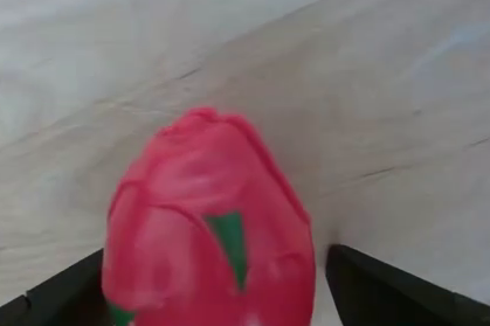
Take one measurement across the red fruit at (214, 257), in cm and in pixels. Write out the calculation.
Actual size ≈ 4.1 cm
Opposite edges: (107, 247), (314, 267)
Apparent size = √((314 − 107)² + (267 − 247)²) = 208 px
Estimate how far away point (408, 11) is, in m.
0.084
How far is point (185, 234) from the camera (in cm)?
6.7
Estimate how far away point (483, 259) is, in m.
0.101
